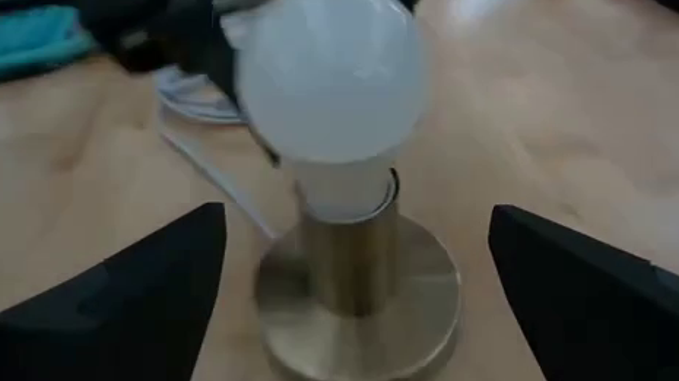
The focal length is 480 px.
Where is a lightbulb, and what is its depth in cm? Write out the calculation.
Position in the image: (330, 57)
Endpoints: (238, 56), (412, 129)
Span in pixels = sqrt((412 - 238)^2 + (129 - 56)^2) = 189 px
Actual span ≈ 5.6 cm
Distance = focal length * actual span / span in pixels = 480 * 5.6 / 189 = 14.2 cm
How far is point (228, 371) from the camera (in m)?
0.208
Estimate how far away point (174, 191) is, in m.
0.305
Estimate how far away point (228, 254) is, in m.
0.260
